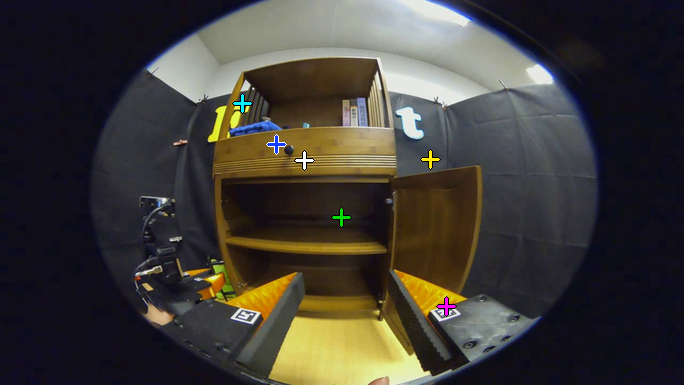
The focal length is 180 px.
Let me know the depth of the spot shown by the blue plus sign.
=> It's about 42.9 cm away.
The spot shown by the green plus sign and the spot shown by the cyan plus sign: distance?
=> ~102.3 cm
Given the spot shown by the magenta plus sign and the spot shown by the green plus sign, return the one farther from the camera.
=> the spot shown by the green plus sign
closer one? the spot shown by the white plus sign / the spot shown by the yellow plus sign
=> It's the spot shown by the white plus sign.
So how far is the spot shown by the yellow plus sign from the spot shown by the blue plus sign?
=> My estimate is 97.6 cm.
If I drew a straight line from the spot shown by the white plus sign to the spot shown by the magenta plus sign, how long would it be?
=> Estimated: 43.9 cm.
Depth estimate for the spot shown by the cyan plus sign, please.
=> Its depth is about 80.6 cm.
